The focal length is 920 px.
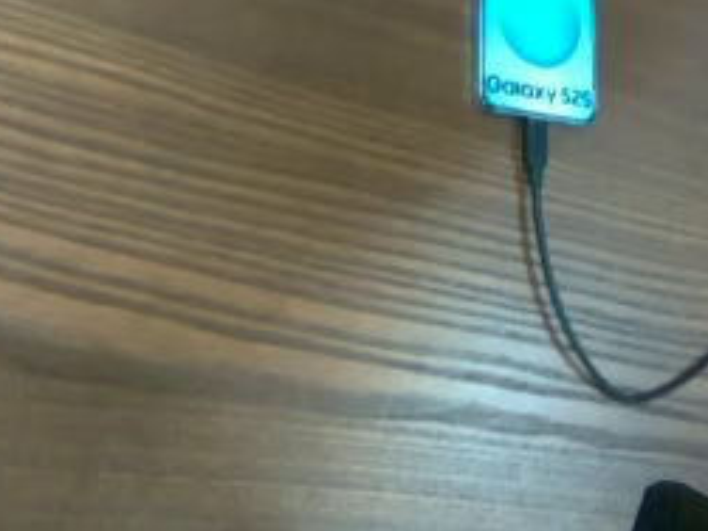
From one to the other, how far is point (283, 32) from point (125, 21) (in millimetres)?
74

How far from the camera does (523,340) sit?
466mm

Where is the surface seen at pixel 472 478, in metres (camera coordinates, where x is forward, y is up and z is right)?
(0.447, -0.098, 0.052)

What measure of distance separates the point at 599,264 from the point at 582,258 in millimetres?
11

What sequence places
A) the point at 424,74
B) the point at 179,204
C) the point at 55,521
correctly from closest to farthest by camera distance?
the point at 55,521, the point at 179,204, the point at 424,74

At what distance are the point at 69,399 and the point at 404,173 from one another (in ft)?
0.614

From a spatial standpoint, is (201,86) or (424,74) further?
(424,74)

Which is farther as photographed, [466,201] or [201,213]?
[466,201]

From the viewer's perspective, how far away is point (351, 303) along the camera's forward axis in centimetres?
42.1

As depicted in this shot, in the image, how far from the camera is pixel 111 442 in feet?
1.191

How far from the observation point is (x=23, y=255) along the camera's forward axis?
0.350m

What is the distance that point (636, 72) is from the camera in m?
0.516

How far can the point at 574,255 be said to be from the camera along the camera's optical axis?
0.485m

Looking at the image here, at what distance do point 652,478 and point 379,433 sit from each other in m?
0.160

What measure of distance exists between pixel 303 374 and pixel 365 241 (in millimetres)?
67

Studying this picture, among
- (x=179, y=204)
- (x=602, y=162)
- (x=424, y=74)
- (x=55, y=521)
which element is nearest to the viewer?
(x=55, y=521)

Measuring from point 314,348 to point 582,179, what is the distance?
0.575 ft

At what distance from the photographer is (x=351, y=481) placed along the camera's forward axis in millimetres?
415

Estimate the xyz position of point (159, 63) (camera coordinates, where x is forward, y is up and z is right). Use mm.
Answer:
(383, 87, -84)

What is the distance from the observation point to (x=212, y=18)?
397mm

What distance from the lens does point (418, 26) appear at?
45.0cm

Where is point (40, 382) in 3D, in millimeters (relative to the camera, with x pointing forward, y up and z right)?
(350, -47, -124)

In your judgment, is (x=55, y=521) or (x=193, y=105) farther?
(x=193, y=105)
